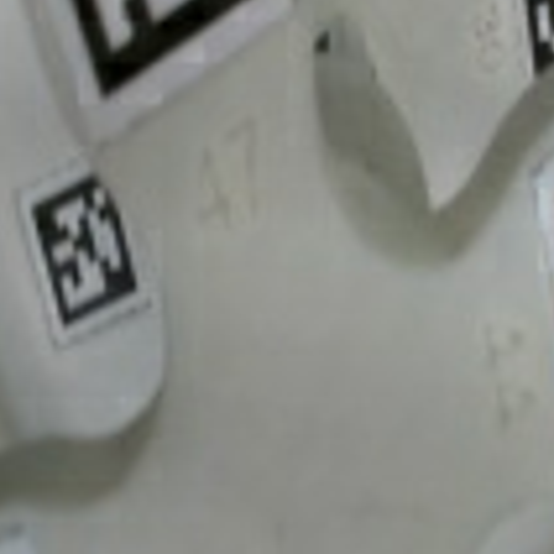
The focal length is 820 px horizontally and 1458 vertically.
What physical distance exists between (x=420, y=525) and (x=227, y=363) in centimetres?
2.7

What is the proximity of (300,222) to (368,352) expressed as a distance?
12 millimetres

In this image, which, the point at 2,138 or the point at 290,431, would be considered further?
the point at 2,138

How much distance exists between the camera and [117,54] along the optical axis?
9.5 cm

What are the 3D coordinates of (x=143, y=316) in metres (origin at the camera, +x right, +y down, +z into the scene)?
(-0.034, 0.006, 0.222)

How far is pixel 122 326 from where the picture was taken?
0.731 ft

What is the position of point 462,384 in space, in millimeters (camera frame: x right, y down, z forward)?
(23, 7, 100)

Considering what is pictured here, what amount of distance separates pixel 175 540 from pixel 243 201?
2.7cm

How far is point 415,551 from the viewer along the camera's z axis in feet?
0.344

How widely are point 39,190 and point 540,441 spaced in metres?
0.150

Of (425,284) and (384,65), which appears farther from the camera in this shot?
(384,65)

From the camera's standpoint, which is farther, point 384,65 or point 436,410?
point 384,65

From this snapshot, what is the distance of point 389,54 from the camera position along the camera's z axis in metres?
0.203

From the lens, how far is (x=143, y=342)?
0.223 metres

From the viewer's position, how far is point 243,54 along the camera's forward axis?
0.094 metres

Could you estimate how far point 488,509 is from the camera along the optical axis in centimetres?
10.3

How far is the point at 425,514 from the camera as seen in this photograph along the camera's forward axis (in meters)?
0.104

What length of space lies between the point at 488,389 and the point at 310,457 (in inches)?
0.89

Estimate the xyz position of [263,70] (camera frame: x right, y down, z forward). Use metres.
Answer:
(-0.001, -0.013, 0.094)

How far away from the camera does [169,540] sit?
10.6cm
